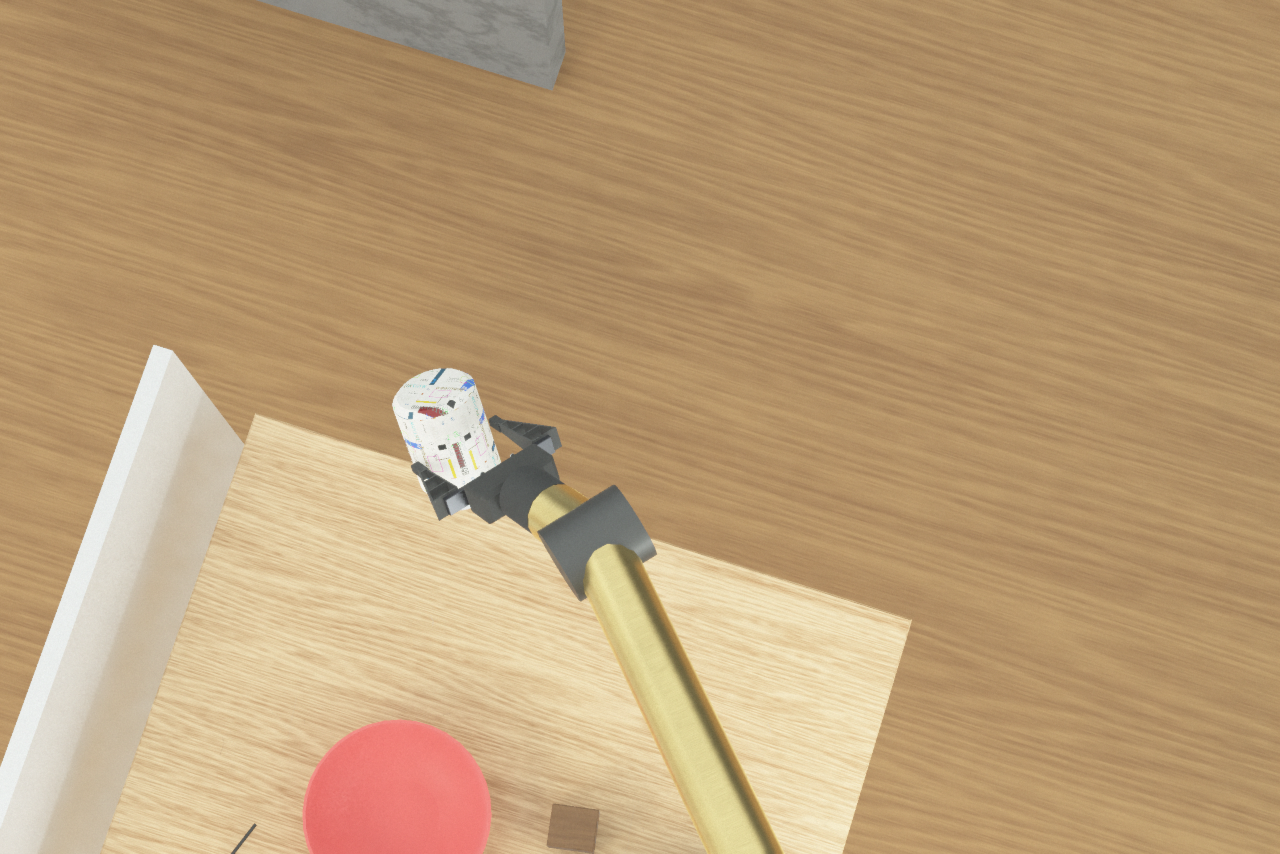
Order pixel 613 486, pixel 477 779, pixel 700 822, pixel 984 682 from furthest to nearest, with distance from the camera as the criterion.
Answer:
1. pixel 984 682
2. pixel 477 779
3. pixel 613 486
4. pixel 700 822

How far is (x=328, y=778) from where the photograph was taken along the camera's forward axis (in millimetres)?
2659

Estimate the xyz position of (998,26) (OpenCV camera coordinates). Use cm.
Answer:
(51.7, -57.7, 382.7)

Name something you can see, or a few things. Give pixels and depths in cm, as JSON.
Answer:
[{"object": "jar", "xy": [446, 425], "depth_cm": 247.2}]

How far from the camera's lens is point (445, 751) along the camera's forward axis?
8.750ft

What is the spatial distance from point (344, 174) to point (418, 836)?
4.470 ft

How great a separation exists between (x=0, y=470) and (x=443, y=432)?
1.413 metres

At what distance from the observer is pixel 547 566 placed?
2.734m

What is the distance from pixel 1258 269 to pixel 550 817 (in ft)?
5.265

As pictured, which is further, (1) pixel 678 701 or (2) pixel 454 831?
(2) pixel 454 831

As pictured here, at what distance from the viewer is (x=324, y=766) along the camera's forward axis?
2645 mm

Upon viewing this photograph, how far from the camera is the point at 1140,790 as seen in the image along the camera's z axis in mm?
3616

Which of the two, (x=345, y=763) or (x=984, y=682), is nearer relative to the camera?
(x=345, y=763)

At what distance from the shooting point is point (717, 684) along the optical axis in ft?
8.895

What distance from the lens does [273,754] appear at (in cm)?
269.6

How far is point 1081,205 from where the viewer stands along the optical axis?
3776 mm

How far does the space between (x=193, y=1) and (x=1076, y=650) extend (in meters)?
1.559

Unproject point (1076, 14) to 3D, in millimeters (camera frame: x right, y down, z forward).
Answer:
(630, -595, 3831)
